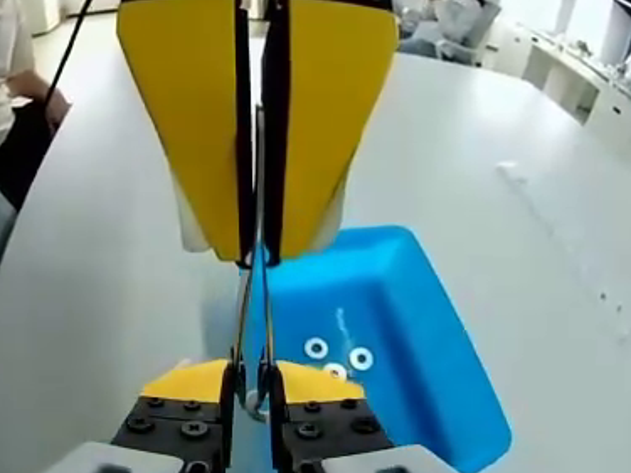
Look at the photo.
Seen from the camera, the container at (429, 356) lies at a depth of 22 centimeters.
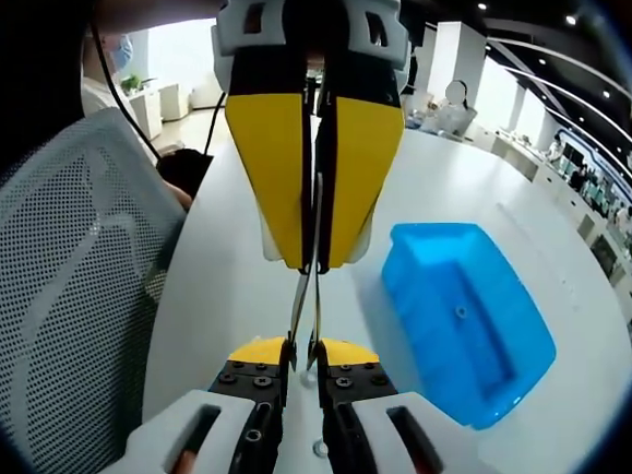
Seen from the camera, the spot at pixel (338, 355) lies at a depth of 9 centimeters.
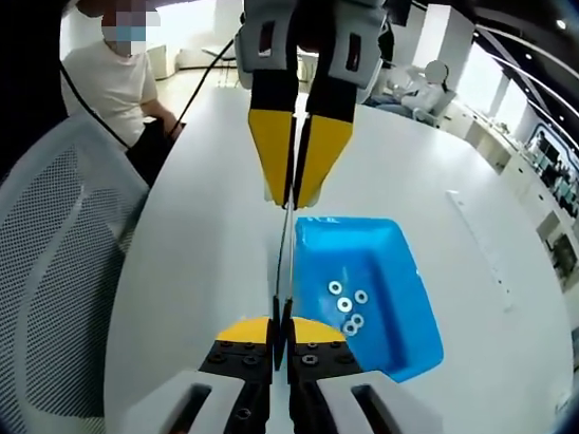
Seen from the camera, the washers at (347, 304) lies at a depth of 22 centimeters.
